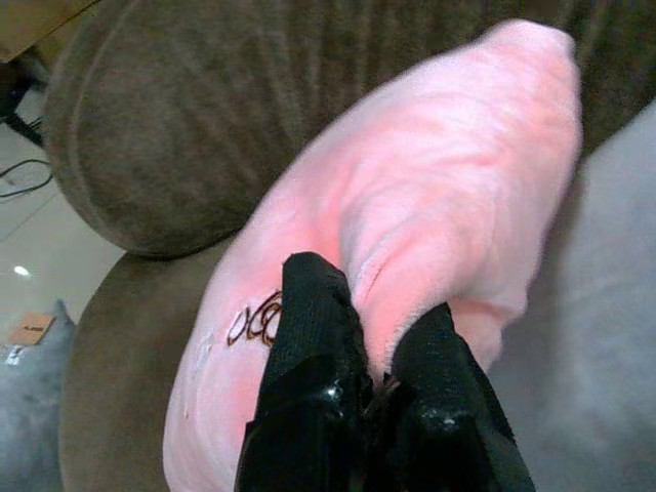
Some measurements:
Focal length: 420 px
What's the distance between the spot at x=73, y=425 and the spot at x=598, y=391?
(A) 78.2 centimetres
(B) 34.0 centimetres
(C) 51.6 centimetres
C
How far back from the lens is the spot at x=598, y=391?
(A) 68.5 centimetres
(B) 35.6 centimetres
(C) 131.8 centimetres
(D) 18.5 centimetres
D
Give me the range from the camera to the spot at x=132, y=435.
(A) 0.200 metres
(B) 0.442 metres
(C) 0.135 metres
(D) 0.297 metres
B
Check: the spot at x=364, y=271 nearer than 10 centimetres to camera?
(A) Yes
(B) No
A
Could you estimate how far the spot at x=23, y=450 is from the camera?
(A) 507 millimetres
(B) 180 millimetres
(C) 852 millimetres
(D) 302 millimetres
A
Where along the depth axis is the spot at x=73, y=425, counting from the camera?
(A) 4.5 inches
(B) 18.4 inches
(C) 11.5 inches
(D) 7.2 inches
B
